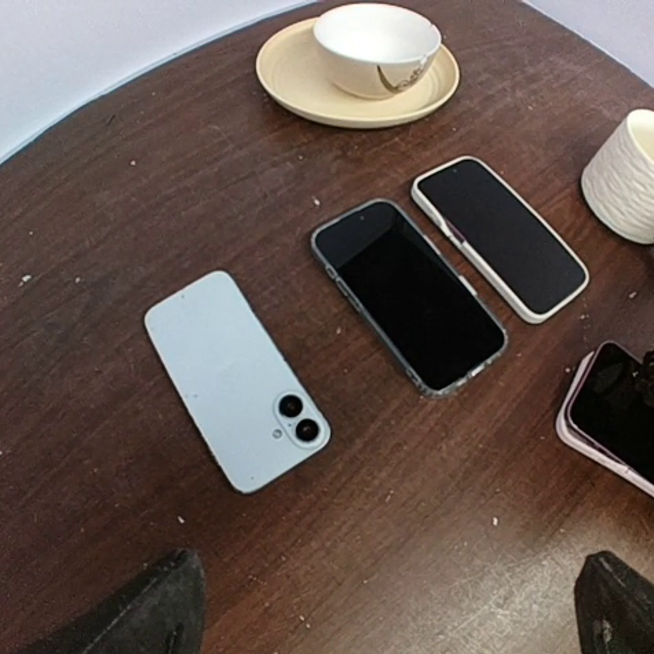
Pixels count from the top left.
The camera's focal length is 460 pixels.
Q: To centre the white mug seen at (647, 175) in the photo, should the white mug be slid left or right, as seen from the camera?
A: Left.
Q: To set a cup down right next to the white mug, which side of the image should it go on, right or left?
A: Right.
